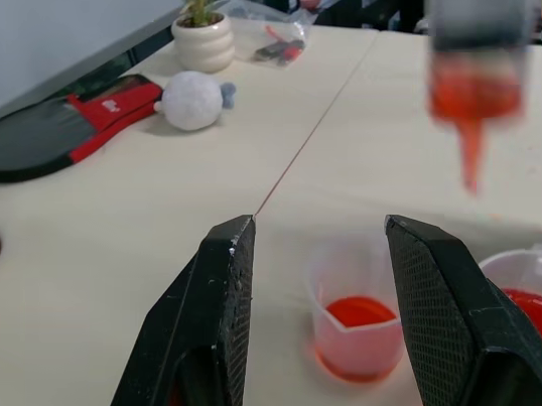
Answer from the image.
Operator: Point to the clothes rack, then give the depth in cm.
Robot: I don't see the clothes rack anywhere in the frame.
Operator: How far away from the viewer does the white ball sit in cm?
Robot: It's 50.8 cm away.
Operator: Camera-to-spot at (463,308) range in cm?
Robot: About 6.2 cm.
